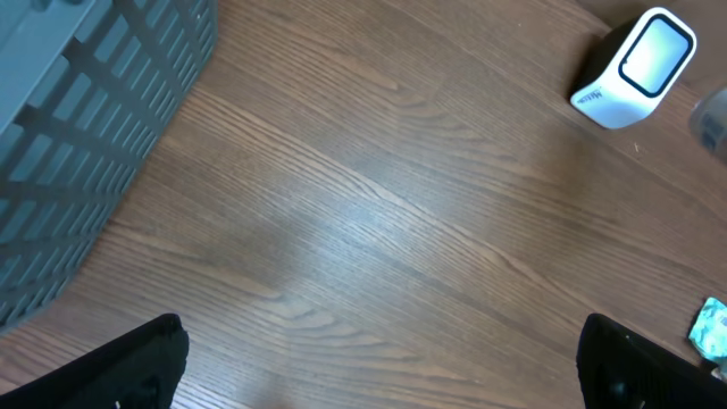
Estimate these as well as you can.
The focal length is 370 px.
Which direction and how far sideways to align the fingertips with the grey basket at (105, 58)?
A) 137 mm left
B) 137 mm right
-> A
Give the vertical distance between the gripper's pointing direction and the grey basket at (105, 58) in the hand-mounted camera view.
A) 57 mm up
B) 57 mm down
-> A
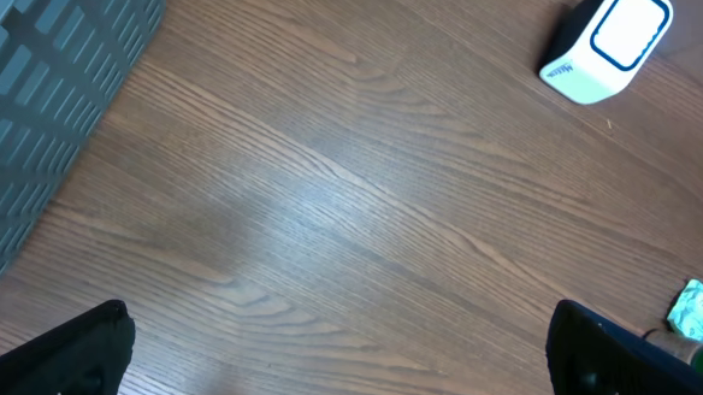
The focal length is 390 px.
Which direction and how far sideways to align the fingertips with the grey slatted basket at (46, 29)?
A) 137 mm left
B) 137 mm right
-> A
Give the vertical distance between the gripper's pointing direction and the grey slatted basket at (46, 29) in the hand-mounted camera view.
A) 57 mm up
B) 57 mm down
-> A
